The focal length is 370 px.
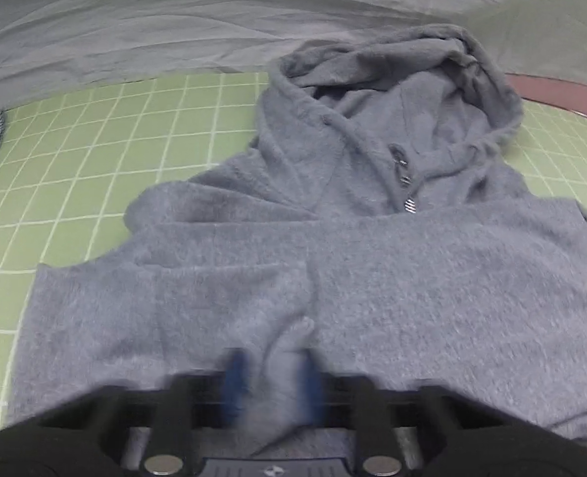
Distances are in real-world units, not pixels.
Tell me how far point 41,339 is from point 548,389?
26.5 cm

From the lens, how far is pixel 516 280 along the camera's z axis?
183 millimetres

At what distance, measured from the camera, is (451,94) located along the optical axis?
12.98 inches

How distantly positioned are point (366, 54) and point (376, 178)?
152 millimetres

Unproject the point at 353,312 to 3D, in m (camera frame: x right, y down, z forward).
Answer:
(0.029, 0.035, 0.172)

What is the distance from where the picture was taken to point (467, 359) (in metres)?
0.153

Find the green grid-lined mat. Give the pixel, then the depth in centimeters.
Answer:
[74,167], 27.6 centimeters

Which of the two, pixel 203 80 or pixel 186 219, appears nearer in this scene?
pixel 186 219

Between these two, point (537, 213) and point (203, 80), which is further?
point (203, 80)

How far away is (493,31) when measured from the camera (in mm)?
351

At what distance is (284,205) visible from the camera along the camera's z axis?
0.707 feet

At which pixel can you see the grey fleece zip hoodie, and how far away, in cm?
[372,266], 19.3 cm

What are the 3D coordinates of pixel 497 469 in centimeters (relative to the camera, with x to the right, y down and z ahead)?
(3.9, 4.1, 5.1)

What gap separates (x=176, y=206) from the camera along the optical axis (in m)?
0.180

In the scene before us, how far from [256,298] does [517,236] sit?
6.67 inches

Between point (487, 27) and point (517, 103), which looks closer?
point (517, 103)

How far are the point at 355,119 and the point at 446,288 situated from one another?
0.162 m

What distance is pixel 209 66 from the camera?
0.383 meters

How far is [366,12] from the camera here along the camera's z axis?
356 mm
